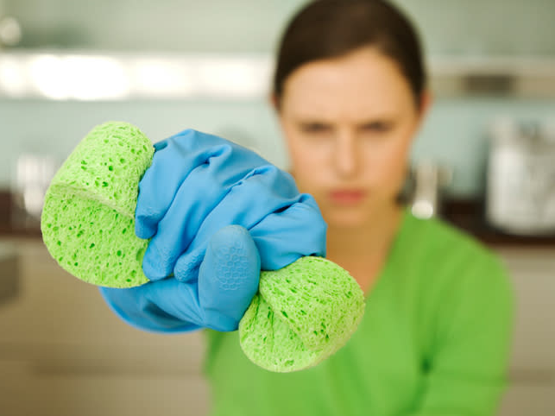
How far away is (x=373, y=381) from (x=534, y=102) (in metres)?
1.45

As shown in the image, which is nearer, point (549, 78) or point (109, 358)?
point (109, 358)

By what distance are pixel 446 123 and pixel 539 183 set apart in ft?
1.40

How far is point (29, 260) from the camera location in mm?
1221

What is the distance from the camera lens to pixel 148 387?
1246 millimetres

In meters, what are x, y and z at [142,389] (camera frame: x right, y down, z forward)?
(-0.34, 0.45, 1.25)

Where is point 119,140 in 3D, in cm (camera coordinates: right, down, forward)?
(-7, -3, 22)

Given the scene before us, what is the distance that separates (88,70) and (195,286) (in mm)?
1440

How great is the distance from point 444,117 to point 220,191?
1.62m

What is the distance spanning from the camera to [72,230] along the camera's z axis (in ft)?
0.74

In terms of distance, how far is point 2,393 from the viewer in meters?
1.25

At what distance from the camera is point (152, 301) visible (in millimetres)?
267

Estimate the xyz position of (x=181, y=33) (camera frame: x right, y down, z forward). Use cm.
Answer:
(-32, -59, 169)

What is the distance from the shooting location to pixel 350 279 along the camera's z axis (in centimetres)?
21

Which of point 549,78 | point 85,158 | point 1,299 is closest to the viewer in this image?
point 85,158

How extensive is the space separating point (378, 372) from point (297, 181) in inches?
9.5

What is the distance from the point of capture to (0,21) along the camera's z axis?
1498 millimetres

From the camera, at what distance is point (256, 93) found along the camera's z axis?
152cm

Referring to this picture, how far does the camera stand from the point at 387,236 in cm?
71

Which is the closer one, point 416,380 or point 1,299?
point 1,299

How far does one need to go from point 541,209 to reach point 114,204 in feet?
4.61

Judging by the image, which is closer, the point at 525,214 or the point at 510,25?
the point at 525,214

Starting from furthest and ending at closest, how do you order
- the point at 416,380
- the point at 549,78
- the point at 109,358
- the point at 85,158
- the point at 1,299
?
the point at 549,78
the point at 109,358
the point at 416,380
the point at 1,299
the point at 85,158
